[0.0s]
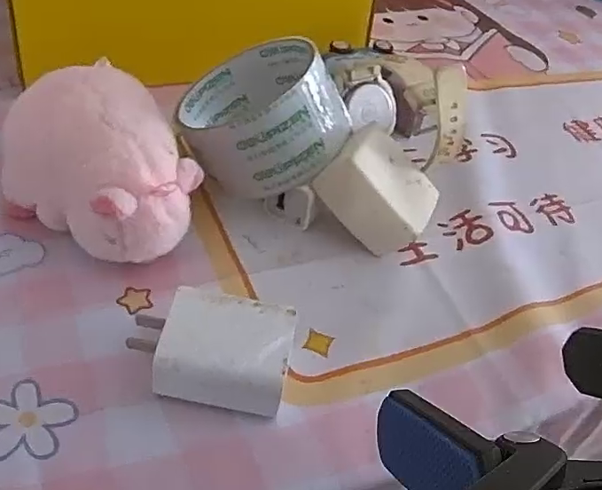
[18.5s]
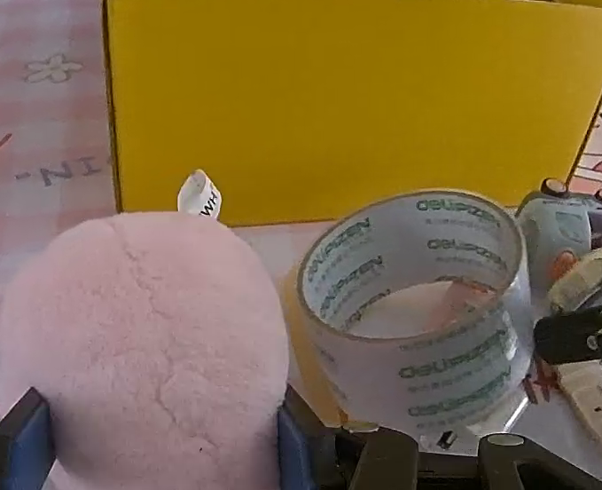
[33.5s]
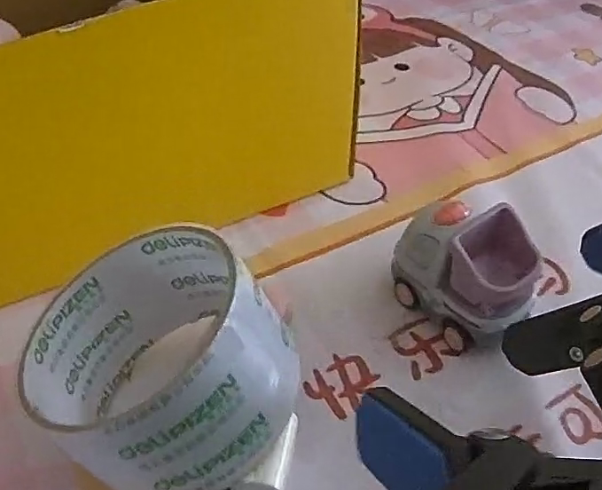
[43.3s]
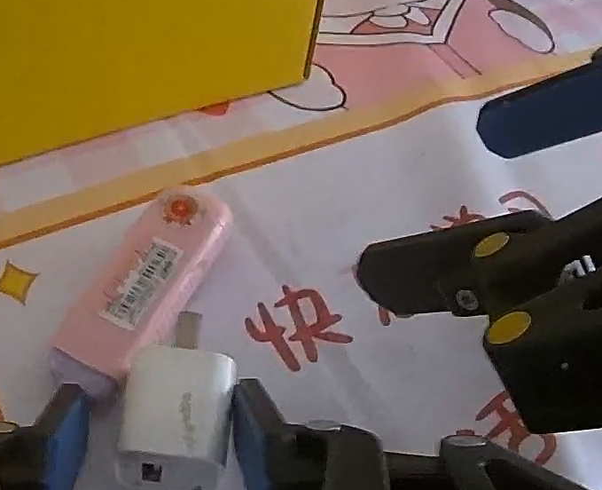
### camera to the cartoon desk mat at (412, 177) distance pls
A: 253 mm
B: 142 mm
A: 253 mm

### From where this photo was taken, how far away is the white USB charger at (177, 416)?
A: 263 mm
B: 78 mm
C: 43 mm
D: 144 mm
D: 144 mm

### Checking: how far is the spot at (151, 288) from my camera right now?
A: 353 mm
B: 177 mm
B: 177 mm

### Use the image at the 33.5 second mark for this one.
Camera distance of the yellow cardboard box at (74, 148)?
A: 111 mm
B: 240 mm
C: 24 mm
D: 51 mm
B: 240 mm

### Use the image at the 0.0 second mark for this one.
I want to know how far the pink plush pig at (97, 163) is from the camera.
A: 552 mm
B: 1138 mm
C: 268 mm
C: 268 mm

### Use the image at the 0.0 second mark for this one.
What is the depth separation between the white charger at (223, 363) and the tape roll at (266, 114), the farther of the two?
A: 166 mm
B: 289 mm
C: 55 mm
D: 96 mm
C: 55 mm

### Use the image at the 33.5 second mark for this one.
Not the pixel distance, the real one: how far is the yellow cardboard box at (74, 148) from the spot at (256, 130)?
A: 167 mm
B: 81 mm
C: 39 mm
B: 81 mm

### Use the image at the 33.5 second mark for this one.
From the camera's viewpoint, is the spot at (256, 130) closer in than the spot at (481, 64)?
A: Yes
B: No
A: Yes

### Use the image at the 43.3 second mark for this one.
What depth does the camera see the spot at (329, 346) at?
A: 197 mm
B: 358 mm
A: 197 mm

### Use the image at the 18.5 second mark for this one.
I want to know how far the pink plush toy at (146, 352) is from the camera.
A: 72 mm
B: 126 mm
B: 126 mm

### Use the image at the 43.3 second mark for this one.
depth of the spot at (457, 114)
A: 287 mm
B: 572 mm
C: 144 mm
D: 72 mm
A: 287 mm

